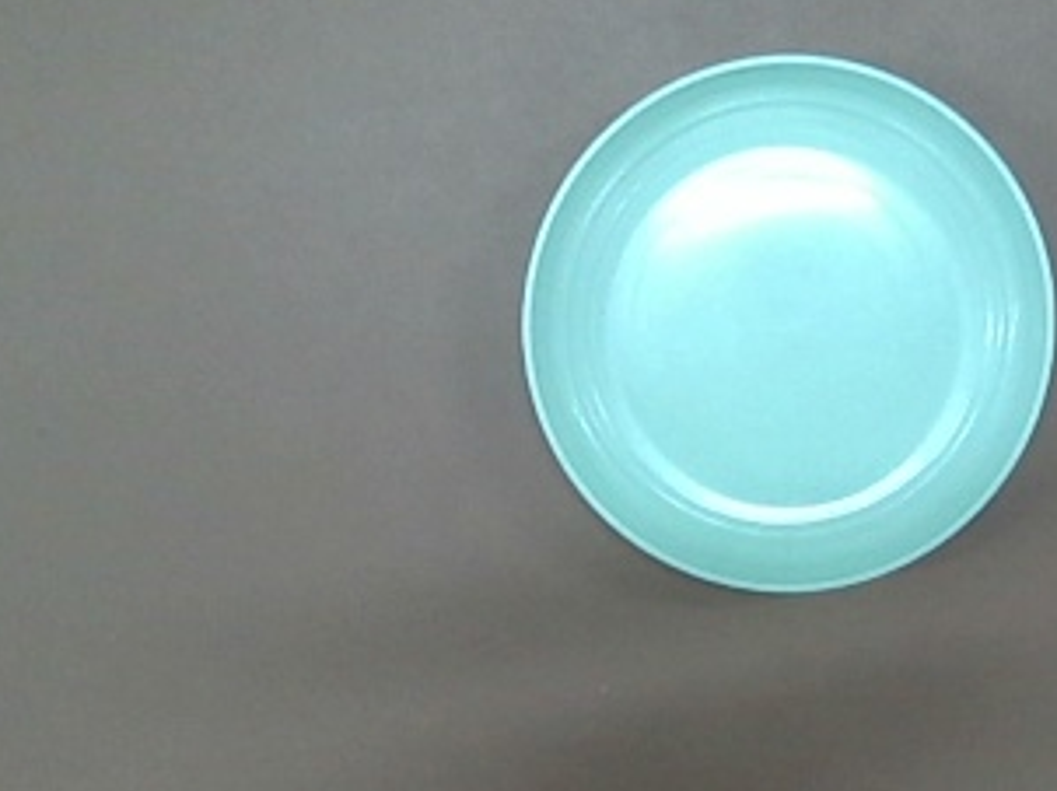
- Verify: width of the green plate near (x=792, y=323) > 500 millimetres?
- No
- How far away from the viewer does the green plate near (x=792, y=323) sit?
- 51.9 centimetres
